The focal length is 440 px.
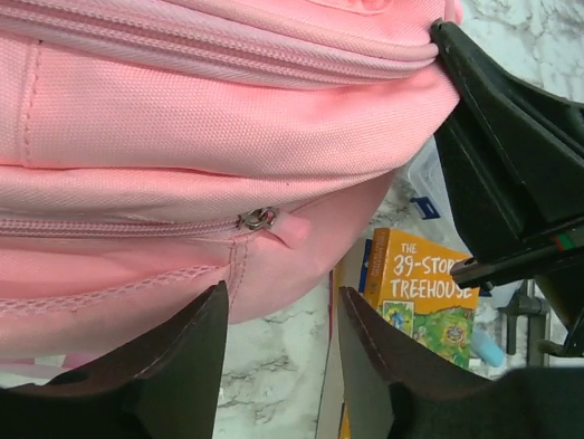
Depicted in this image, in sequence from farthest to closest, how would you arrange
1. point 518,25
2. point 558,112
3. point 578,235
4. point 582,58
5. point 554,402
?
point 582,58, point 518,25, point 558,112, point 578,235, point 554,402

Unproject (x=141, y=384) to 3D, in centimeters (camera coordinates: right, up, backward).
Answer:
(-2.4, -2.6, -6.9)

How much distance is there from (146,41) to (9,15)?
0.082 ft

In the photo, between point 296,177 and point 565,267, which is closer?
point 296,177

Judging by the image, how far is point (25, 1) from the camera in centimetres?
8.6

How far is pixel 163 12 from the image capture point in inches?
3.72

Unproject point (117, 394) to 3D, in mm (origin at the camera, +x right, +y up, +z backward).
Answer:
(-25, -25, -61)

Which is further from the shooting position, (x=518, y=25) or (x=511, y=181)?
(x=518, y=25)

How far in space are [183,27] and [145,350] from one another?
0.07 metres

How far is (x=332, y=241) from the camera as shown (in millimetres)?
172

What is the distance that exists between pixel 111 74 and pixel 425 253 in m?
0.35

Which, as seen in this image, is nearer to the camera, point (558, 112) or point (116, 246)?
point (116, 246)

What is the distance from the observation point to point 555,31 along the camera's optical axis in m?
0.68

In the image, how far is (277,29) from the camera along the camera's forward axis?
0.356 ft

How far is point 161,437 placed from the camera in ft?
0.25

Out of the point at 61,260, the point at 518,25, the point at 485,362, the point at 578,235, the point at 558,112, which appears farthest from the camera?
the point at 518,25

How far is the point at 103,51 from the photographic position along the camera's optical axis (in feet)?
0.30

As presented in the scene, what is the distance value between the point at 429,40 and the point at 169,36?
0.09 m

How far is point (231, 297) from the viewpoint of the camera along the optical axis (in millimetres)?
152

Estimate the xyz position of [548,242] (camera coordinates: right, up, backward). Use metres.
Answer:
(0.097, -0.009, -0.161)

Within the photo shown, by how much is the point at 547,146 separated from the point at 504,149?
0.54 inches

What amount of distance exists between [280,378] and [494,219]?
0.26 meters

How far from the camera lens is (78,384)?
2.65 inches
